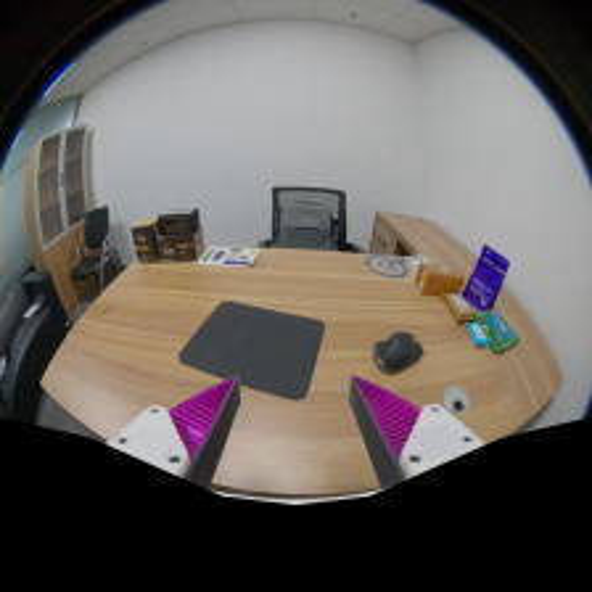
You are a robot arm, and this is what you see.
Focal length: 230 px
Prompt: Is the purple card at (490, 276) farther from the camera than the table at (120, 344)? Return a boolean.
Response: true

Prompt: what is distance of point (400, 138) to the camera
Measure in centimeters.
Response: Approximately 139.7 centimeters.

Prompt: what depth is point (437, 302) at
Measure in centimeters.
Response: Roughly 60.0 centimeters from the viewpoint.

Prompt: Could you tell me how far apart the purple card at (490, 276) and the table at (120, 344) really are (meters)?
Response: Around 1.031 meters, point to point.

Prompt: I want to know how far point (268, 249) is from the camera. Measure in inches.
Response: Looks like 32.6 inches.

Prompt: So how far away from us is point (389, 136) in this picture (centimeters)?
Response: It's about 139.7 centimeters away.

